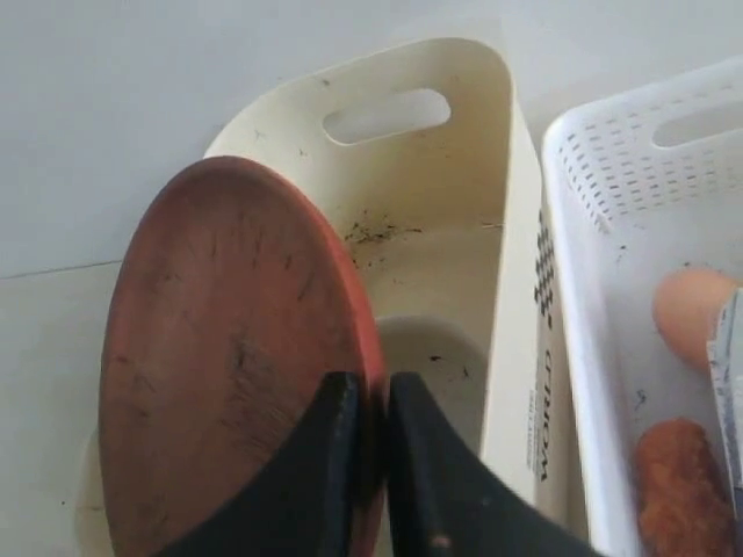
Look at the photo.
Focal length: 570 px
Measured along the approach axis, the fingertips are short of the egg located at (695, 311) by 12cm.
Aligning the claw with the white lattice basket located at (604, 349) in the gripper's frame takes 11cm right and 6cm down.
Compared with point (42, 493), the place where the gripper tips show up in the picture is higher.
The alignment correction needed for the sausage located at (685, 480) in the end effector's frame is 12cm right and 9cm down.
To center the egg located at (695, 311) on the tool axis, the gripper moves 14cm right and 4cm down.
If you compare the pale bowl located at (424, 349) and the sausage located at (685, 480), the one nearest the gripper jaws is the sausage.
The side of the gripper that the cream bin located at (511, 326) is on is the right.
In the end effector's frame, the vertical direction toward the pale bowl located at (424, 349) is down.
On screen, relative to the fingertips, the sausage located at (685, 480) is lower.
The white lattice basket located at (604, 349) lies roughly 18cm from the fingertips.
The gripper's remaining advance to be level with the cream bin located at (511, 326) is 8cm.
